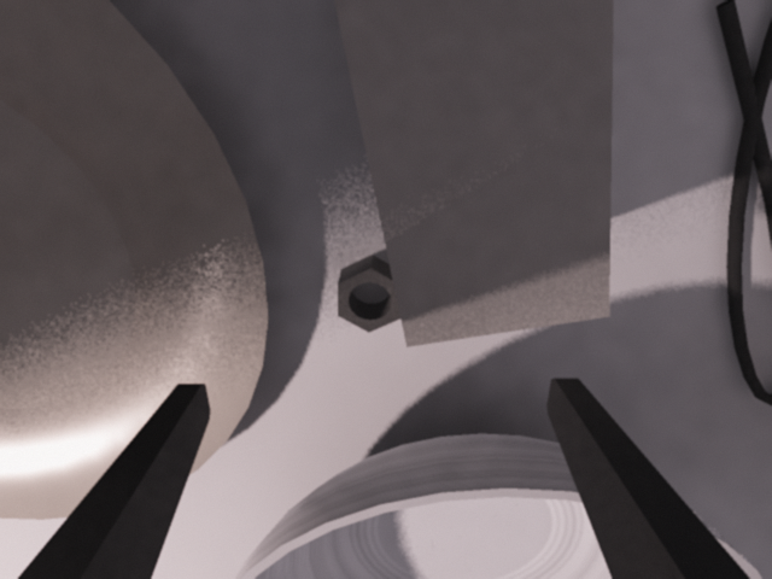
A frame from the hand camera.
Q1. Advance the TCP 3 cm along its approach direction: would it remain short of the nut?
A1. Yes

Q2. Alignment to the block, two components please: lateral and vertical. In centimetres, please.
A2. Right by 2.1 cm; up by 5.0 cm

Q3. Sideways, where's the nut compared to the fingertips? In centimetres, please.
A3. Left by 0.5 cm

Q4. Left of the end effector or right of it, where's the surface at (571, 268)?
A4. Right

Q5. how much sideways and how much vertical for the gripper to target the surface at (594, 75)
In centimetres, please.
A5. Right by 3.8 cm; up by 6.4 cm

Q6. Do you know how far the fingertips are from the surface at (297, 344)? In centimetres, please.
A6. ~6.8 cm

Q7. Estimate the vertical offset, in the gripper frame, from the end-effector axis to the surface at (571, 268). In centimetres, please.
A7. Up by 2.6 cm

